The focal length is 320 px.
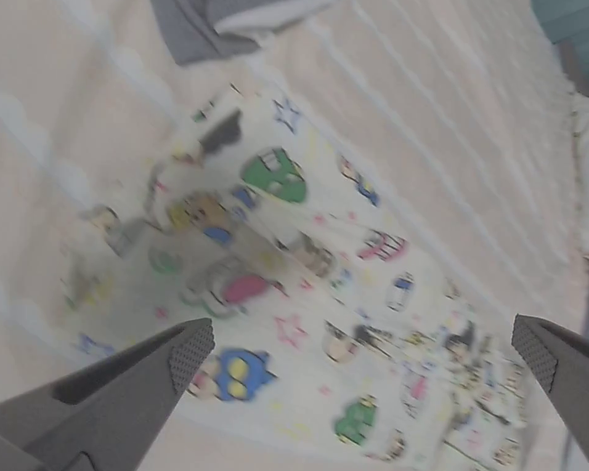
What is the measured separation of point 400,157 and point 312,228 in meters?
0.15

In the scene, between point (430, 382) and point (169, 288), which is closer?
point (169, 288)

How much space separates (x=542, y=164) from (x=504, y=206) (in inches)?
10.45

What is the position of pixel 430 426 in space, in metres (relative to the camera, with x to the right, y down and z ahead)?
(0.136, 0.215, 0.311)

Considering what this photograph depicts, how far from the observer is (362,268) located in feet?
0.83

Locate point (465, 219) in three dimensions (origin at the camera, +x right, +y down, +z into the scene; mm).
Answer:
(215, -14, 370)

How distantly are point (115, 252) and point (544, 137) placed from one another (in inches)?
32.84

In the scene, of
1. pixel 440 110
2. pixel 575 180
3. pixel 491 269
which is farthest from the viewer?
pixel 575 180

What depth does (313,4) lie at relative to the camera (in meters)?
0.23

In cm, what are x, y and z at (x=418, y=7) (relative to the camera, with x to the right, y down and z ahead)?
(16.2, -31.0, 34.1)

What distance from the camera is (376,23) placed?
11.68 inches

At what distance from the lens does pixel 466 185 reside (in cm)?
37.2

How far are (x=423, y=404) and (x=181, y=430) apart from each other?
23.4 centimetres

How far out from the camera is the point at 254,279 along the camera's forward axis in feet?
0.72

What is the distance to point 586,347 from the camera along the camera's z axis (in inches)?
2.24

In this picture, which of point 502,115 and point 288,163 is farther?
point 502,115

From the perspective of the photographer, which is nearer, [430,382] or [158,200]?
[158,200]

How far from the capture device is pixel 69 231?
172mm

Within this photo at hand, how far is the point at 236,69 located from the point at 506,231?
1.501 ft

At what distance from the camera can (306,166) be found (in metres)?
0.23

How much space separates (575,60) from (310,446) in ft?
5.81

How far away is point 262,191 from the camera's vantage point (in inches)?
8.08

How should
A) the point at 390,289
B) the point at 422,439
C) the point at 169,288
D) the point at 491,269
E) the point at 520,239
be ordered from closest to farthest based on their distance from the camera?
the point at 169,288
the point at 390,289
the point at 422,439
the point at 491,269
the point at 520,239
